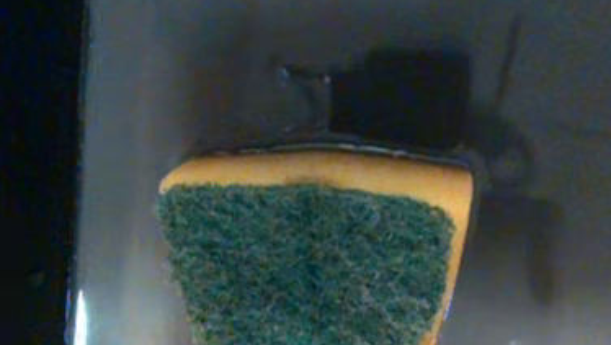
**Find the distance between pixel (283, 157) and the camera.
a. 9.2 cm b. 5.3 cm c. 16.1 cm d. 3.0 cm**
a.

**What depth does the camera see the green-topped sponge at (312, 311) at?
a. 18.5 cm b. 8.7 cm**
b.

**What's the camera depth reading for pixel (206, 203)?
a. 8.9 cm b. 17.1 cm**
a.

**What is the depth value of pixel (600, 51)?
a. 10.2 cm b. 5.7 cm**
a.

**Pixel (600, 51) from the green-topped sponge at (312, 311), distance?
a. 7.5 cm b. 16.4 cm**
a.

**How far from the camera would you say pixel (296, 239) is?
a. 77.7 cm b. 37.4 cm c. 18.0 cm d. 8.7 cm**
d.

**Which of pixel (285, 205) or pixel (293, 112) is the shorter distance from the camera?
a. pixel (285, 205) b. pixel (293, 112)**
a.

